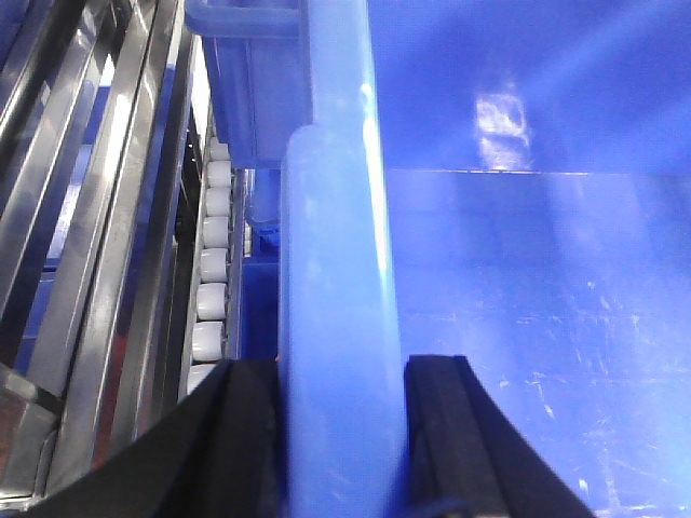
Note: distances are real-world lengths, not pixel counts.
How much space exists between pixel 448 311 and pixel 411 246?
0.04 metres

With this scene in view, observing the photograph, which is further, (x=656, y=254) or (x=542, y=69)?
(x=656, y=254)

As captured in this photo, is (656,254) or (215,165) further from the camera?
(215,165)

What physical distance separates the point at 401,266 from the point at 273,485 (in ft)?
0.77

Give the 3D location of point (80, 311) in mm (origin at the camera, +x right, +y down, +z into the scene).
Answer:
(-191, 58, 414)

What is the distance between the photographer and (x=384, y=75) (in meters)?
0.30

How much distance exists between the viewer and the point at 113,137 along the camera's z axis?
1.745 ft

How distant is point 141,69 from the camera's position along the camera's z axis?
60.2 centimetres

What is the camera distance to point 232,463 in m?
0.08

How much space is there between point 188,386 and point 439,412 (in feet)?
1.23

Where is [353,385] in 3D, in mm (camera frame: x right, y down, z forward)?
(4, 25, 91)

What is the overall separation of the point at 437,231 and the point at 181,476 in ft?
0.86

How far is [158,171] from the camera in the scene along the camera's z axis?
534 mm

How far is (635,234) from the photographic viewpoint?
326mm

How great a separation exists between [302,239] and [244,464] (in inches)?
1.59

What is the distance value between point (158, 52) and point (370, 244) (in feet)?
1.98

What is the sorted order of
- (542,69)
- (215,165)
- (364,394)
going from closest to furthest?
(364,394) → (542,69) → (215,165)

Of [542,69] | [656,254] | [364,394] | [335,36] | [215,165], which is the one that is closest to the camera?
[364,394]

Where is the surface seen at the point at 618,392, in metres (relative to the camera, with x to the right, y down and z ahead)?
(0.150, 0.082, 0.282)

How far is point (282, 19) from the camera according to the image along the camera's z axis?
33.8cm

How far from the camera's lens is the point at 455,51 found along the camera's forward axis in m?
0.26

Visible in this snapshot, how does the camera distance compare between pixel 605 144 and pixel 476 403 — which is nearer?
pixel 476 403

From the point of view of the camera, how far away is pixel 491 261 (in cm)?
31.2
